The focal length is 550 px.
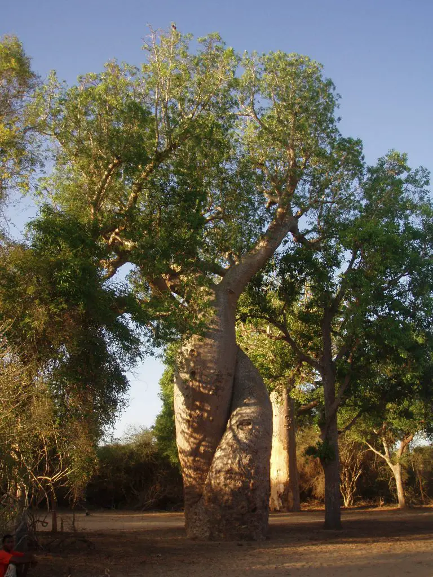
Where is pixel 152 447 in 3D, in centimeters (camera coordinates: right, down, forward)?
(-244, 608, 2095)

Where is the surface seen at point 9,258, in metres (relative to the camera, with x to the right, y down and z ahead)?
(-3.05, -0.44, 8.10)

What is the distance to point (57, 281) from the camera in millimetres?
8141

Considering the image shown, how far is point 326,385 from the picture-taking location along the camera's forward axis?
40.5 ft

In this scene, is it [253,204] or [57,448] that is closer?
[57,448]

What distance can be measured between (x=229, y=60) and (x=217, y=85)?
0.61 meters

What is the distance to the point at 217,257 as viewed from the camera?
11.7 metres

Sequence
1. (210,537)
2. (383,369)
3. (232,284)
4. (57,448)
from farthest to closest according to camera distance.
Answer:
1. (383,369)
2. (232,284)
3. (210,537)
4. (57,448)

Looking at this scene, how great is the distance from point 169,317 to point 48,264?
2189mm

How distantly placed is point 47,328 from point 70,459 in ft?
6.80

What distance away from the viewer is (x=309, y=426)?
23.6 meters

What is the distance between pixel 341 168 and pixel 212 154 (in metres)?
3.37

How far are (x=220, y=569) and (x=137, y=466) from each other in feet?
48.6

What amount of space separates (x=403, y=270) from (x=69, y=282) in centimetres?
747

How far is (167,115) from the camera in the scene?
10281 millimetres

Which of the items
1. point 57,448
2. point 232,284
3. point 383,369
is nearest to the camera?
point 57,448

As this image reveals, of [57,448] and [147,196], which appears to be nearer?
[57,448]

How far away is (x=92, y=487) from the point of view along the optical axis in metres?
20.4

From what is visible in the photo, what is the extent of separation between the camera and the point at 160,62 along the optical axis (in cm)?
1033

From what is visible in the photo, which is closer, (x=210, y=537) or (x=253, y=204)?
(x=210, y=537)

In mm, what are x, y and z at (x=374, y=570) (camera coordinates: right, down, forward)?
(1910, 3420, 6656)

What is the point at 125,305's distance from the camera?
9023mm

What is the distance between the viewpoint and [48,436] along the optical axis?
7480 mm
